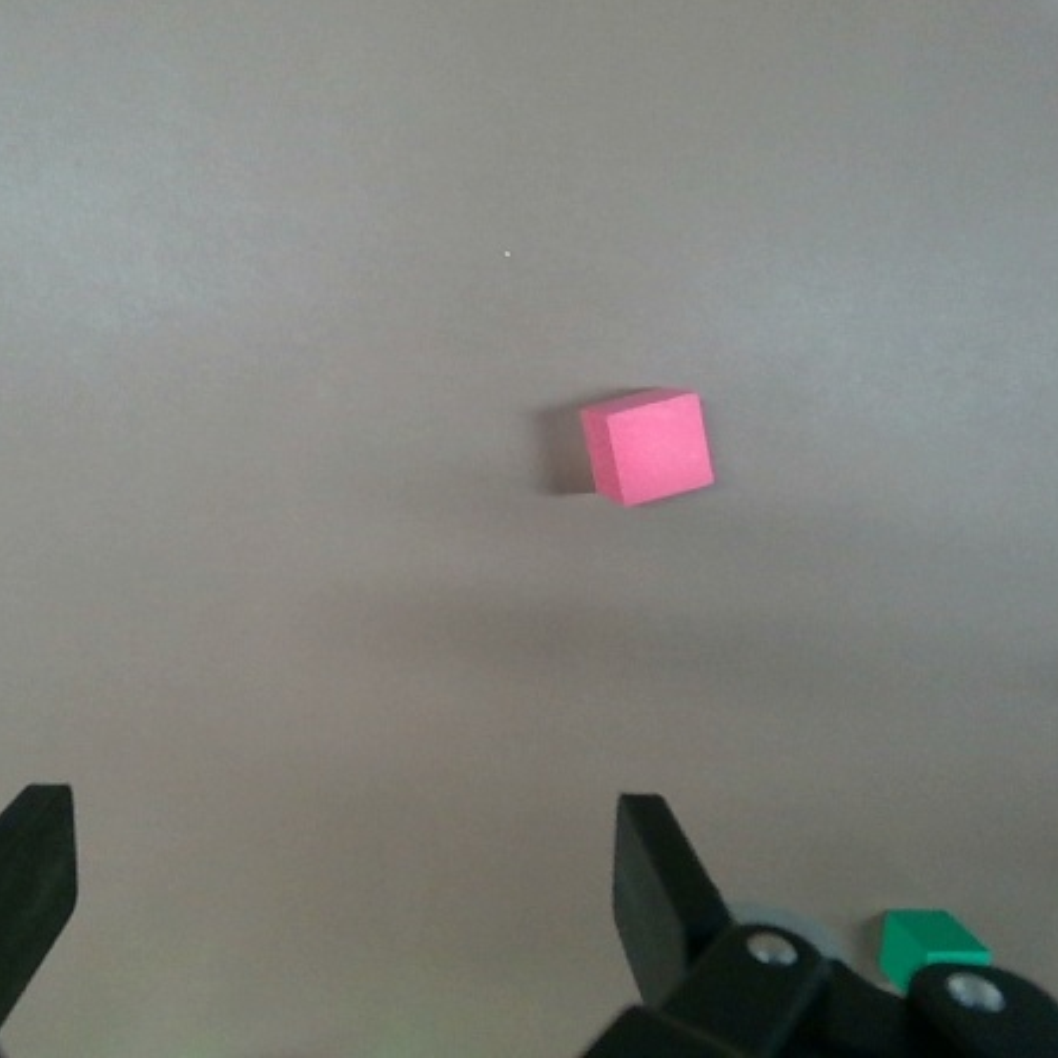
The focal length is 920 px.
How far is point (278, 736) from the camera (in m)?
0.646
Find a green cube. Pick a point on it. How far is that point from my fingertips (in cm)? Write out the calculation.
Where the fingertips would meet: at (345, 846), depth ≈ 16.4 cm
Green cube: at (914, 938), depth ≈ 68.0 cm
Ahead = object depth − fingertip depth = 68.0 − 16.4 = 51.6 cm
Right of the fingertips ≈ 39.2 cm
Down from the fingertips ≈ 26.6 cm
Straight-line distance = √(ahead² + right² + down²) = √(51.6² + 39.2² + 26.6²) = 70.0 cm
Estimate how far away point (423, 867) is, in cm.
67.1
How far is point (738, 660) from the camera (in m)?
0.663
